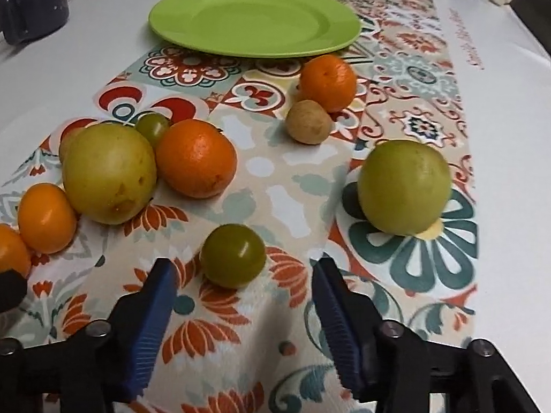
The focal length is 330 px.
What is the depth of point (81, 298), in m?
0.136
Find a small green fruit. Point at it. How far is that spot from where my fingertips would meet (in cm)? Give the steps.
Where the fingertips would meet: pixel (247, 267), depth ≈ 12.9 cm
Small green fruit: pixel (233, 255), depth ≈ 13.1 cm
Forward = object depth - fingertip depth = 13.1 - 12.9 = 0.2 cm
Right of the fingertips ≈ -0.6 cm
Down from the fingertips ≈ -0.4 cm
Total distance = sqrt(forward^2 + right^2 + down^2) = sqrt(0.2^2 + (-0.6)^2 + (-0.4)^2) = 0.7 cm
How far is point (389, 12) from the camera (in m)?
0.401
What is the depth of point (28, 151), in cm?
19.9
